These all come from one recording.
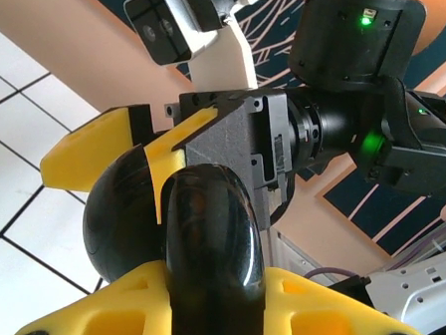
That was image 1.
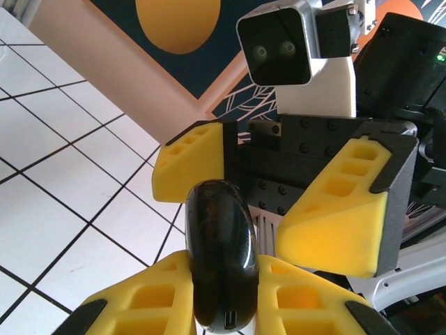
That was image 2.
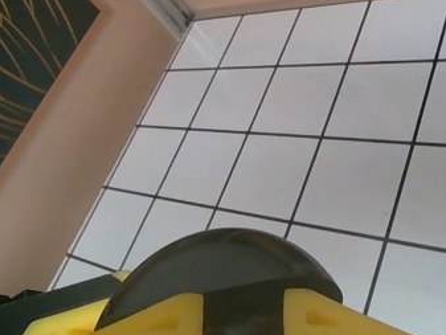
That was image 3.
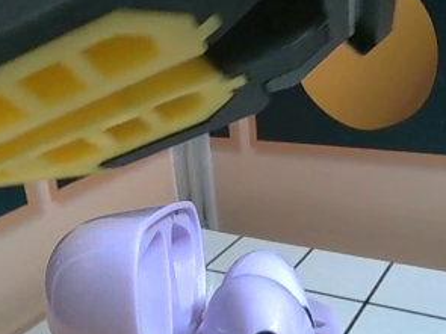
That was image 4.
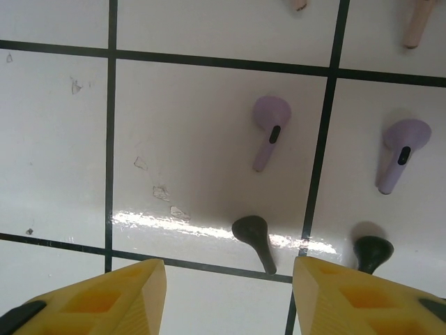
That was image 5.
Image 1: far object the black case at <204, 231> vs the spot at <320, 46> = the spot at <320, 46>
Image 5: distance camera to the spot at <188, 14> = 11.9 cm
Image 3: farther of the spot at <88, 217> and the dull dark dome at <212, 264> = the spot at <88, 217>
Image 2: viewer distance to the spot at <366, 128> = 13.0 cm
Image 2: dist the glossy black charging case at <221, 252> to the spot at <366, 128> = 9.8 cm
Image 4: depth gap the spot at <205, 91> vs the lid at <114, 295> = 3.3 cm
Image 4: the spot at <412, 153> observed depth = 70.6 cm
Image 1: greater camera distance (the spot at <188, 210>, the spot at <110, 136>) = the spot at <110, 136>
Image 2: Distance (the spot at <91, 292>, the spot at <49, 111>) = 29.3 cm
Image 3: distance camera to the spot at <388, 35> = 58.1 cm
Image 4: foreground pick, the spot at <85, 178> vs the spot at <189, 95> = the spot at <189, 95>
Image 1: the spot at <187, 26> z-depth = 19.6 cm
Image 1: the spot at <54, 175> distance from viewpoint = 21.1 cm
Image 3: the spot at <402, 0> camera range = 59.6 cm
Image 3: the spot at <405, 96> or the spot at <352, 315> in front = the spot at <352, 315>
